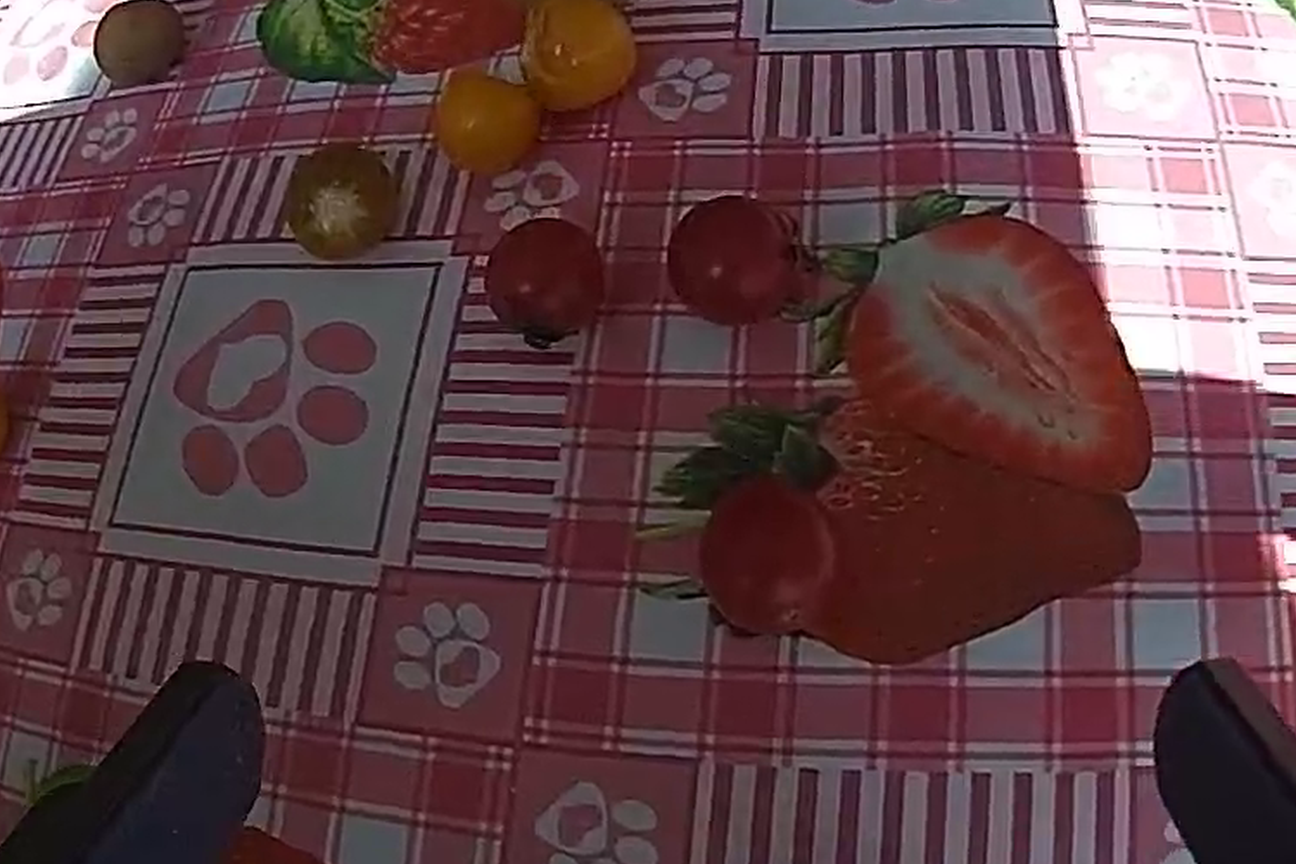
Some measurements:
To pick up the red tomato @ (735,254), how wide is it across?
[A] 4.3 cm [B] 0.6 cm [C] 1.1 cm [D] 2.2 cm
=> D
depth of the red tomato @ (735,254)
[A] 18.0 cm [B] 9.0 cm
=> A
